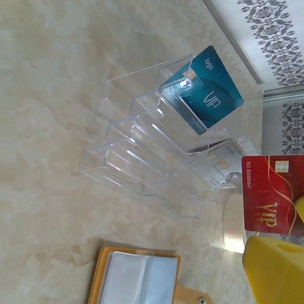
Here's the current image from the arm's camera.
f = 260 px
so is the red card @ (x=274, y=192) left of the tool tip or what no
Tell me how much farther the gripper must advance to line up with the red card @ (x=274, y=192). [m] Close to 0.098 m.
